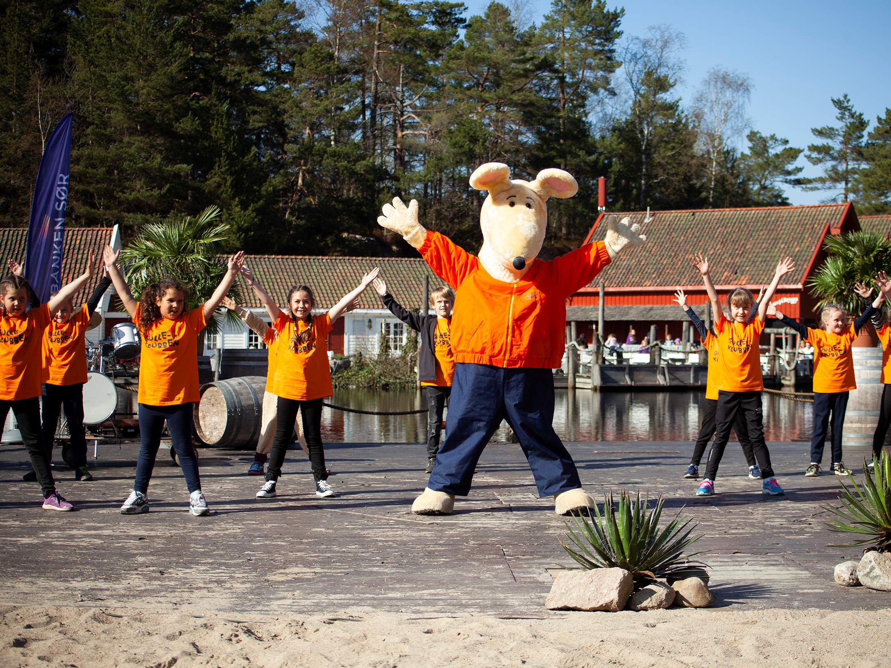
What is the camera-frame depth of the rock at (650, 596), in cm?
440.6
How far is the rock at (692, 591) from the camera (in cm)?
443.0
